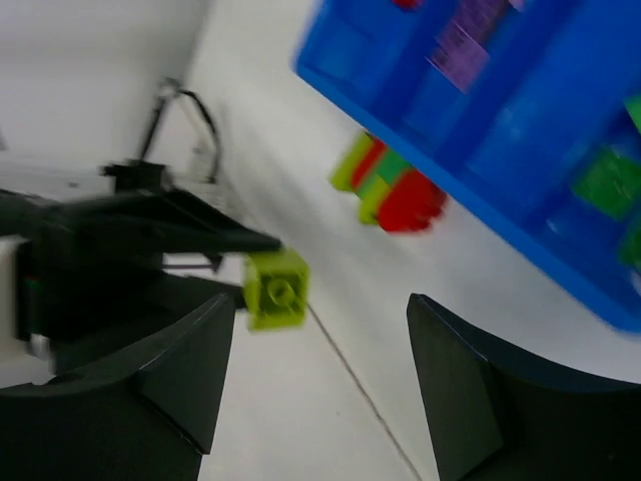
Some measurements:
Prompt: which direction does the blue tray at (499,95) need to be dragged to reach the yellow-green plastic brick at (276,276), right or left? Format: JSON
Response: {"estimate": "left"}

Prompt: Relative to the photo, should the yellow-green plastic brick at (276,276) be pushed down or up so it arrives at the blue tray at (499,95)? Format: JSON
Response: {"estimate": "up"}

